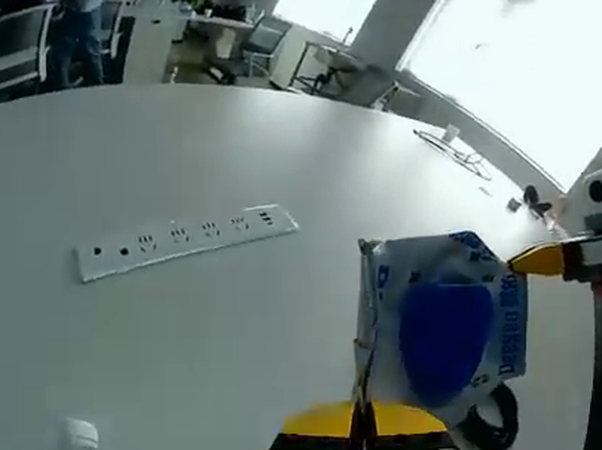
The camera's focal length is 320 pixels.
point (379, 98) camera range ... 52.1 in
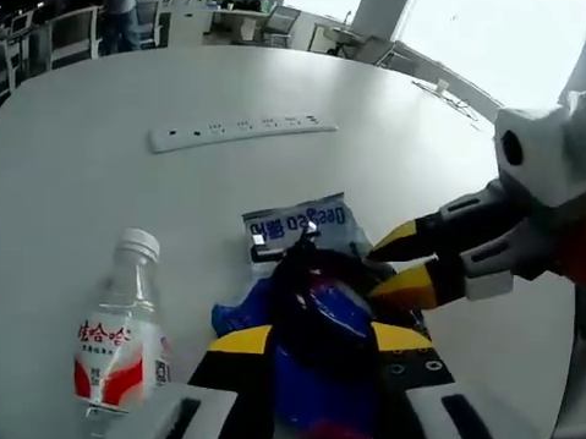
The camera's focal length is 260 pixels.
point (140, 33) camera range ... 64.7 in
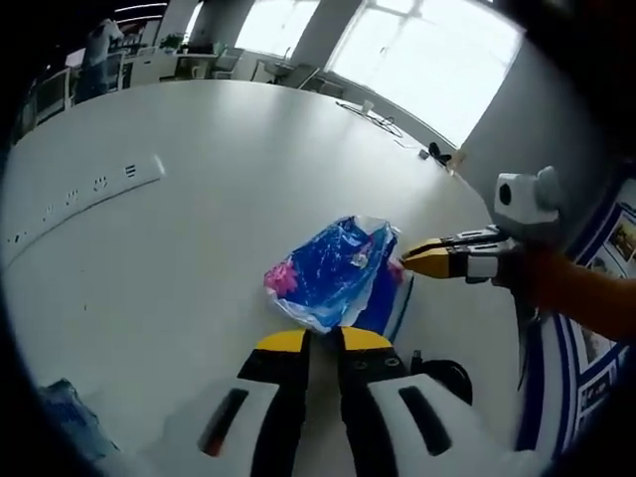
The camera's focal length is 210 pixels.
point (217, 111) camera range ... 13.0 in
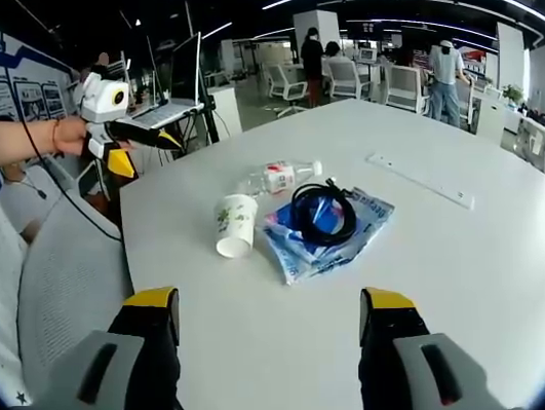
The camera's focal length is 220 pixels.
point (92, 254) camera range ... 11.2 in
